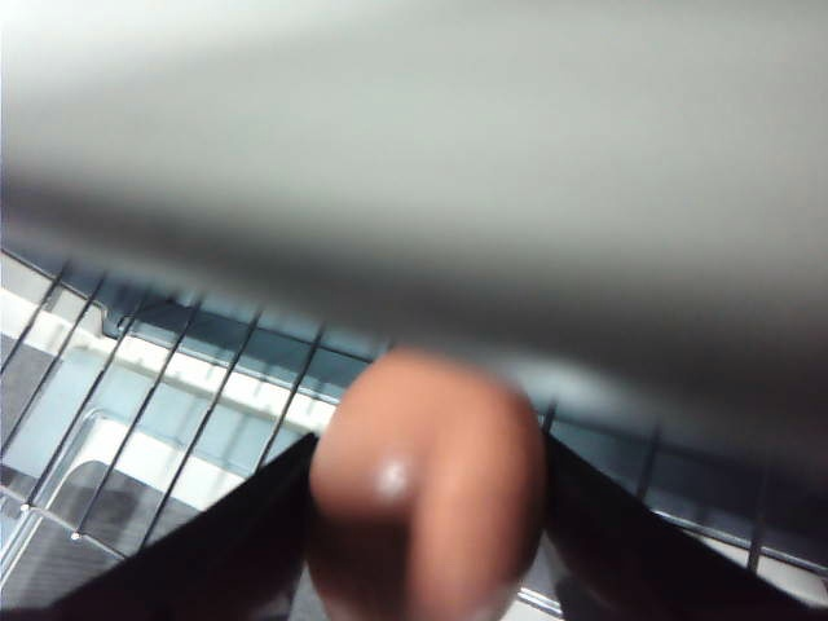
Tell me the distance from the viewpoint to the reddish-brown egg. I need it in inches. About 3.4 inches.
